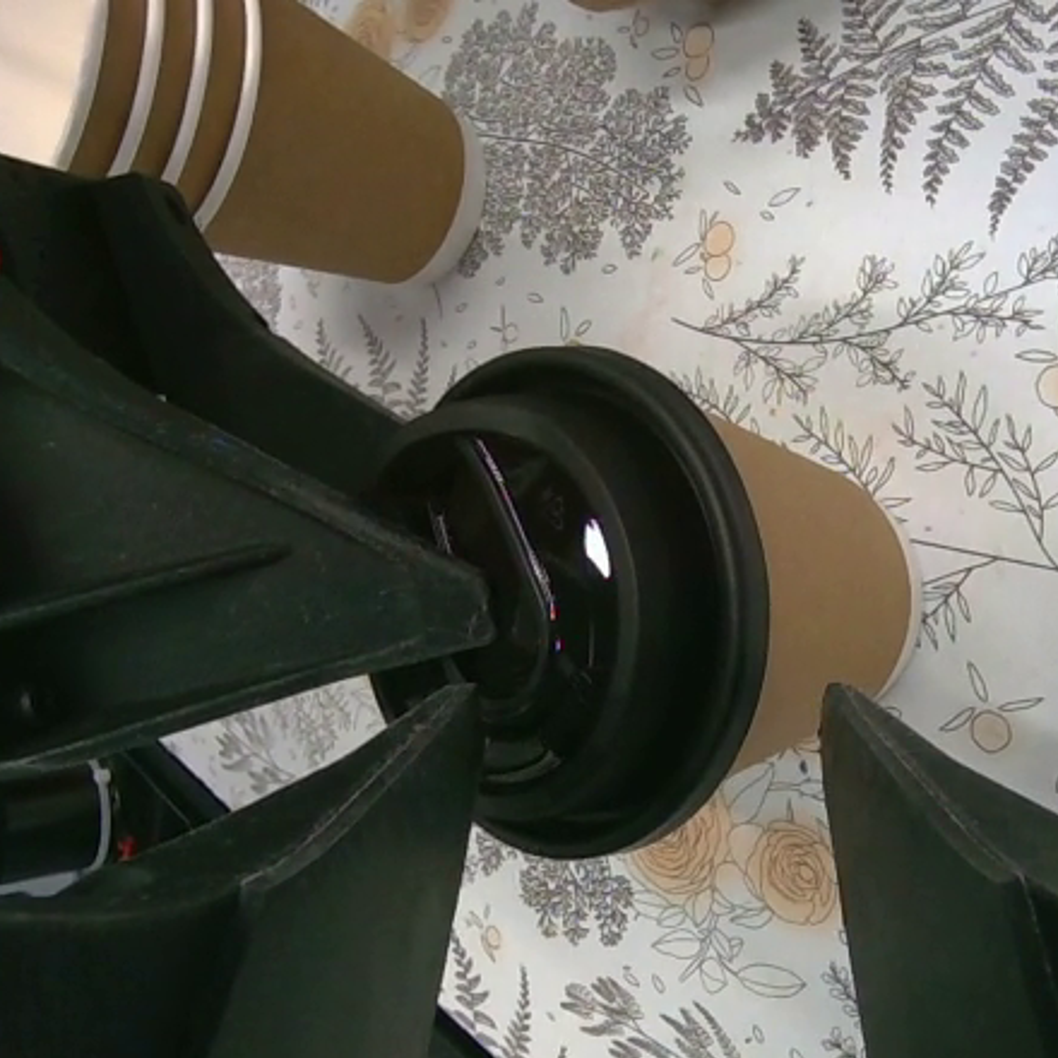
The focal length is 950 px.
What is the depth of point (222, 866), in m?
0.077
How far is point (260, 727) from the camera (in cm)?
41.9
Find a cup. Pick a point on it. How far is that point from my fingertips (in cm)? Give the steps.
Where the fingertips would meet: pixel (648, 709), depth ≈ 14.9 cm
Cup: pixel (354, 174), depth ≈ 28.9 cm
Forward = object depth - fingertip depth = 28.9 - 14.9 = 14.0 cm
Right of the fingertips ≈ -9.2 cm
Down from the fingertips ≈ -14.6 cm
Straight-line distance = sqrt(forward^2 + right^2 + down^2) = sqrt(14.0^2 + (-9.2)^2 + (-14.6)^2) = 22.2 cm
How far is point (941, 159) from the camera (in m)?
0.221
